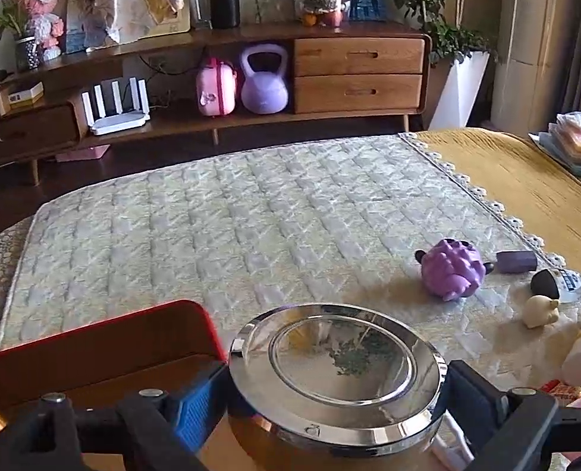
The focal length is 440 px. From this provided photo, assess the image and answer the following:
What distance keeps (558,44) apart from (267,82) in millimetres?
1183

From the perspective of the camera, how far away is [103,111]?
1.660m

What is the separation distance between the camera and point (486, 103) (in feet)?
6.070

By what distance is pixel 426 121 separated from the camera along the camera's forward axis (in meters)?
1.764

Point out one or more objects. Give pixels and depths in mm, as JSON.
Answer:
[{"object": "quilted mat", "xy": [253, 223], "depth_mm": 453}, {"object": "round shiny metal tin", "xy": [336, 372], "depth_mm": 125}, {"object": "purple toy", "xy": [452, 271], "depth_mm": 325}, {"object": "open red box", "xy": [93, 360], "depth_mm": 269}, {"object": "purple block", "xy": [518, 262], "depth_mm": 364}, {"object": "black sponge", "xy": [545, 283], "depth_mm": 339}]

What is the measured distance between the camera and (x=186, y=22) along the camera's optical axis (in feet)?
5.276

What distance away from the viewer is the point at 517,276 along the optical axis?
36.8cm

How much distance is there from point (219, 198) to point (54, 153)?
1.390m

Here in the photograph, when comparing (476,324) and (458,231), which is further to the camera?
(458,231)

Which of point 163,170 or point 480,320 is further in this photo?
point 163,170

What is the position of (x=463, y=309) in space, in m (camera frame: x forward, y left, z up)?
(0.339, -0.140, -0.060)

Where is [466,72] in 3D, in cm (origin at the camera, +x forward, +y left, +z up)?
(161.7, -69.3, 67.0)

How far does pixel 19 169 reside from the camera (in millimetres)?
1770

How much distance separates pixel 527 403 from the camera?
83mm

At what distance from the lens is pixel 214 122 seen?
161.1 centimetres

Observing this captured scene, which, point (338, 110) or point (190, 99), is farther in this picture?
point (190, 99)

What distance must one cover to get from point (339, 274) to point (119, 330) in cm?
19.4

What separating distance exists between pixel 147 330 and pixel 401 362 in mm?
192
